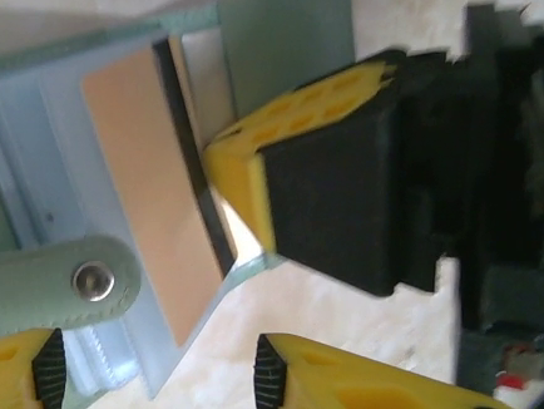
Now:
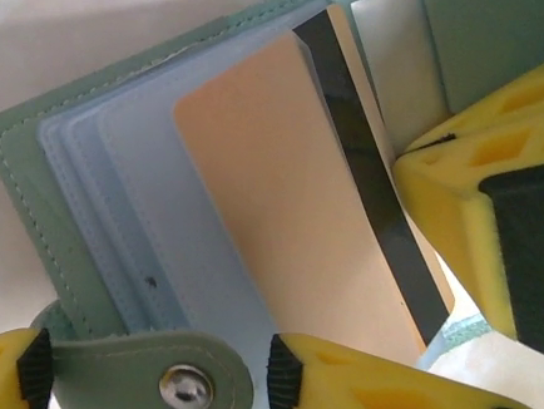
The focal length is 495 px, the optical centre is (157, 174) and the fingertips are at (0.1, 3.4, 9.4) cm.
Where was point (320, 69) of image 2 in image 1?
[165, 76]
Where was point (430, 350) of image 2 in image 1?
[223, 286]
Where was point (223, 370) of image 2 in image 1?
[122, 263]
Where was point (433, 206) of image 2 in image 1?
[228, 169]
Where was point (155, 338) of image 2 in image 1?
[68, 243]
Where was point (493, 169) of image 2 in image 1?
[263, 142]
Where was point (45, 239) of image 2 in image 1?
out of view
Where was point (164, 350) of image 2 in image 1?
[76, 252]
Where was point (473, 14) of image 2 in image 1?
[248, 57]
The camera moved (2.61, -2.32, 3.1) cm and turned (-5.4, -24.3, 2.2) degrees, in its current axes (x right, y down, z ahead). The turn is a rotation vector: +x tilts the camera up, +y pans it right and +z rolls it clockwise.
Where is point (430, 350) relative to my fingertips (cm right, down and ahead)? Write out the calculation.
Match in image 1: (223, 286)
Lens distortion: small
Without the rotation = (223, 286) rotated by (5.4, 24.3, -2.2) degrees = (466, 244)
Disparity in y = 244 - 350 = -106 px
Pixels from centre = 244 - 174 = 70 px
Depth = (focal length × move down - pixels from centre × move ahead) / disparity = (495 × (-2.32) - 70 × 3.1) / (-106) = (-1148.4 - 217) / (-106) = -1365.4 / (-106) = 12.9 cm
Right of the camera = (x - centre x) × depth / focal length = (430 - 157) × 12.9 / 495 = 7.1 cm
Down from the camera = (y - centre y) × depth / focal length = (350 - 174) × 12.9 / 495 = 4.6 cm
From the fingertips = (right, down, depth) - fingertips = (7.1, 4.6, 12.9) - (0.1, 3.4, 9.4) = (7.0, 1.2, 3.5) cm
Between the fingers? no
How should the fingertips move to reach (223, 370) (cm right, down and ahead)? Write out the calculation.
Match in image 1: (122, 263)
Lens distortion: small
Without the rotation = (122, 263) rotated by (5.4, 24.3, -2.2) degrees = (342, 216)
Disparity in y = 216 - 370 = -154 px
Pixels from centre = 216 - 174 = 42 px
Depth = (focal length × move down - pixels from centre × move ahead) / disparity = (495 × (-2.32) - 42 × 3.1) / (-154) = (-1148.4 - 130.2) / (-154) = -1278.6 / (-154) = 8.3 cm
Right of the camera = (x - centre x) × depth / focal length = (223 - 157) × 8.3 / 495 = 1.1 cm
Down from the camera = (y - centre y) × depth / focal length = (370 - 174) × 8.3 / 495 = 3.3 cm
From the fingertips = (right, down, depth) - fingertips = (1.1, 3.3, 8.3) - (0.1, 3.4, 9.4) = (1.0, -0.1, -1.1) cm
Between the fingers? yes
